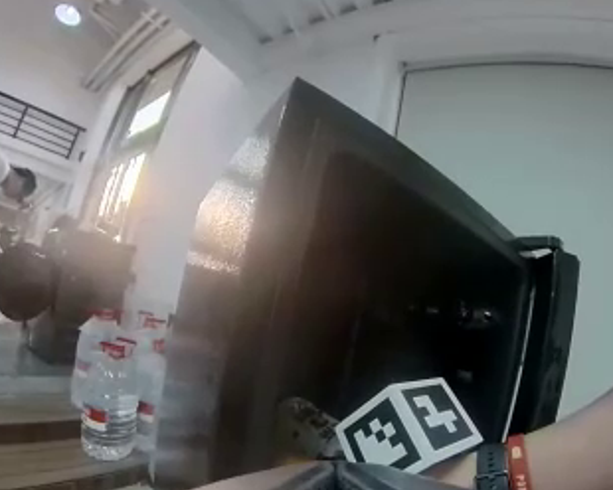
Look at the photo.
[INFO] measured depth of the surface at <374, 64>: 189 cm
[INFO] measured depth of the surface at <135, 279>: 275 cm
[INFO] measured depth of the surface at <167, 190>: 284 cm
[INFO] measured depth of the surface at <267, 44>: 252 cm
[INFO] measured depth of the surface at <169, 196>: 279 cm
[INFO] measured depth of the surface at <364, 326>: 53 cm
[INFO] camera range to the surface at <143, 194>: 317 cm
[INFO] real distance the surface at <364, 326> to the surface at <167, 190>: 281 cm
